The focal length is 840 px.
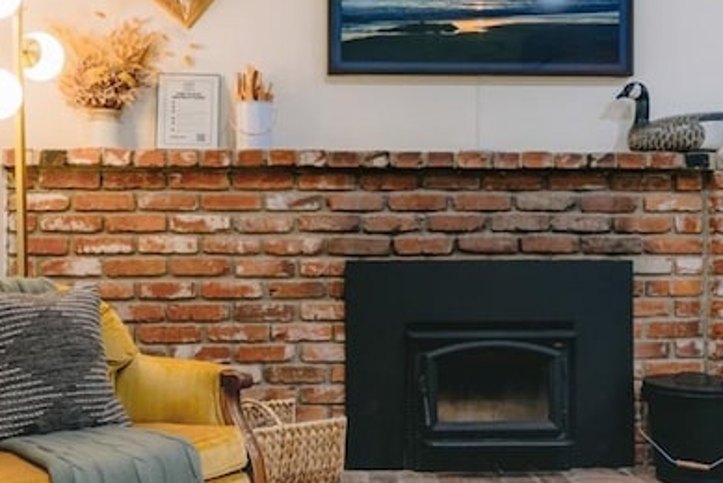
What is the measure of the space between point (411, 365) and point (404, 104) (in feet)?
3.39

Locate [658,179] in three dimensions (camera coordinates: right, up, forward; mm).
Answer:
(1151, 241, 3185)

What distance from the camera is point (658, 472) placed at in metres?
2.96

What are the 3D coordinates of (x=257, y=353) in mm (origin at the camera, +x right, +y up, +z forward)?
(-392, -426, 3177)

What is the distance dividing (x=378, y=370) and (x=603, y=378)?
86 cm

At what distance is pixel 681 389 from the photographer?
9.38ft

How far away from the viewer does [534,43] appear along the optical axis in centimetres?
332

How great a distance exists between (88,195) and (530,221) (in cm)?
167

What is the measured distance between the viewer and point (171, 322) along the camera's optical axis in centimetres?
318

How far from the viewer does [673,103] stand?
3.33m

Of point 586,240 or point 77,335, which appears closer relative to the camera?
point 77,335

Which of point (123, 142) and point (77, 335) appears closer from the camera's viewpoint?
point (77, 335)

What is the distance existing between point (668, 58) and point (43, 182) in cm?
248

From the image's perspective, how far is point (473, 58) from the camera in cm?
332

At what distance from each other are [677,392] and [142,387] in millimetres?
1790

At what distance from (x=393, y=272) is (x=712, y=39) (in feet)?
5.29

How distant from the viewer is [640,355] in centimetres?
318

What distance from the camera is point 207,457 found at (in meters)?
2.08

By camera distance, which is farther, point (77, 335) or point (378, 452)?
point (378, 452)

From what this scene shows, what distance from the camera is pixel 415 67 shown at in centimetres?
332

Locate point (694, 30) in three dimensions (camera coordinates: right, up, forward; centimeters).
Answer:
(135, 85, 334)
